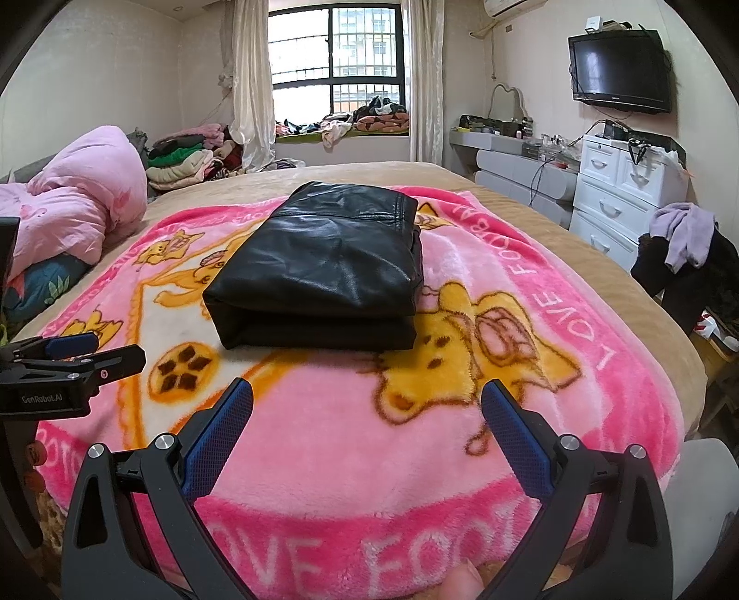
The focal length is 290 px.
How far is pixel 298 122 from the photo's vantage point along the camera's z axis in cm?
274.9

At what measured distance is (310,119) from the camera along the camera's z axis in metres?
2.792

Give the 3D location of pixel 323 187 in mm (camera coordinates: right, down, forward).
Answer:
(-69, -182, 415)

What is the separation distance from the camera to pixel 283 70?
2501 millimetres

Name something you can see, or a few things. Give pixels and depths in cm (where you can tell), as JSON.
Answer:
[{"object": "pink cartoon blanket", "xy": [462, 443], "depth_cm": 16.9}, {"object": "pink quilt", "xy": [79, 203]}, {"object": "black leather garment", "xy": [328, 263], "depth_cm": 25.1}, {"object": "wall TV", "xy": [619, 74]}]

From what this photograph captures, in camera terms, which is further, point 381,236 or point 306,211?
point 306,211

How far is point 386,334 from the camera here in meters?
0.252

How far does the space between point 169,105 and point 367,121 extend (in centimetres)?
216.4

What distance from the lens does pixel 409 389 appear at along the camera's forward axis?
8.60 inches

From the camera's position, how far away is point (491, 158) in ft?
6.101

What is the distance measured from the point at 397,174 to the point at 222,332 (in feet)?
3.797

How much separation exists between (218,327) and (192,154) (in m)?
2.158

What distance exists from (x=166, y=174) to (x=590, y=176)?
2.749 metres

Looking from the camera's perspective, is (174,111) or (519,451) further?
(174,111)

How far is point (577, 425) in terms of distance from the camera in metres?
0.162

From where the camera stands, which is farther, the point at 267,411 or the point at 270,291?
the point at 270,291

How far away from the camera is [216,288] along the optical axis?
0.790 feet

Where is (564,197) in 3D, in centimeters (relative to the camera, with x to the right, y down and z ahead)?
(106.8, -57.5, 118.4)
